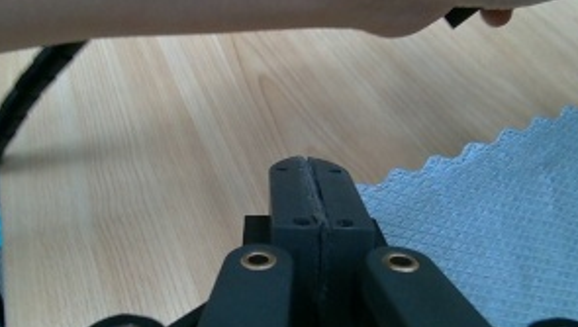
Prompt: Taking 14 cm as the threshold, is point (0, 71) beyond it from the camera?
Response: yes

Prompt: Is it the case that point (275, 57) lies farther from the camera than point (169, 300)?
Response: yes

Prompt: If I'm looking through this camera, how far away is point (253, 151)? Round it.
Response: around 21 cm

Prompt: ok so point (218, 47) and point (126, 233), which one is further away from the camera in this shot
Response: point (218, 47)

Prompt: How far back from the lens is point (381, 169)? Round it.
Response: around 20 cm

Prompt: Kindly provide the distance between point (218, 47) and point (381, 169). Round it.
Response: around 12 cm

